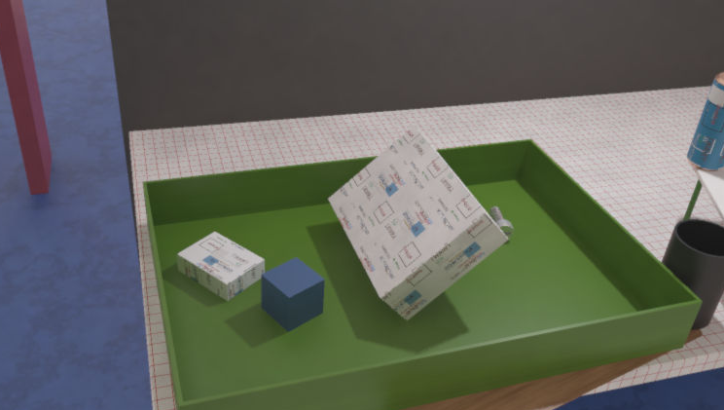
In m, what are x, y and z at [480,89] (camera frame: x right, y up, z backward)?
(0.229, 0.225, -1.415)

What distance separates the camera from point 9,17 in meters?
2.17

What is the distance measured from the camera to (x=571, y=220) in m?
1.08

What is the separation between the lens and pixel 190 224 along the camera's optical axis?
40.62 inches

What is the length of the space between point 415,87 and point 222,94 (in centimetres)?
36.0

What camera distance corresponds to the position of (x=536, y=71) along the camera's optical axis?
1.43m

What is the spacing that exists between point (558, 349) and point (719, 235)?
282 millimetres

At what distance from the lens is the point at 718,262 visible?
864 mm

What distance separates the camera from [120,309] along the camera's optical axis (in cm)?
207.0

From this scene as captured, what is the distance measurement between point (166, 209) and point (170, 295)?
0.514 feet

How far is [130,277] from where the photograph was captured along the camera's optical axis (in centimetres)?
218.9

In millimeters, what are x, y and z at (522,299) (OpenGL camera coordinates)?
(207, -122, -947)

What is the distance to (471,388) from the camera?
803mm

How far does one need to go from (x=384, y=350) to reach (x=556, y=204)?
1.346 ft
